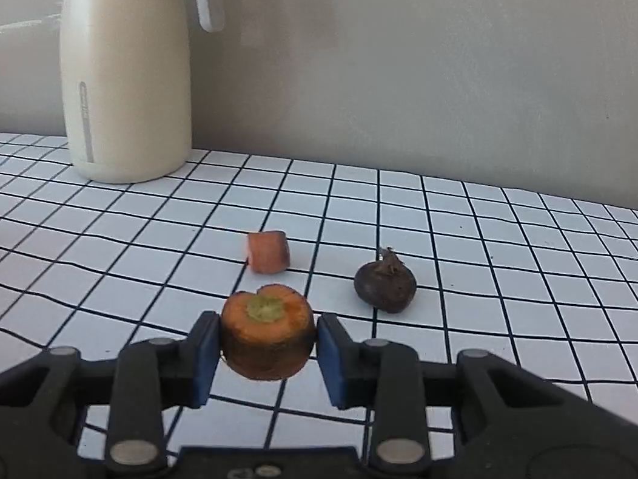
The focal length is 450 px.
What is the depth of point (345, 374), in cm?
9.7
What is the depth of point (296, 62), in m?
0.474
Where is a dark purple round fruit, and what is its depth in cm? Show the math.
Location: (386, 285)
Edge pixels: (366, 302), (406, 266)
Size in pixels = sqrt((406 - 366)**2 + (302 - 266)**2) = 54 px
Physical size ~ 3.5 cm
Depth = focal length * physical size / size in pixels = 450 * 3.5 / 54 = 29.2 cm
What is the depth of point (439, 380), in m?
0.086
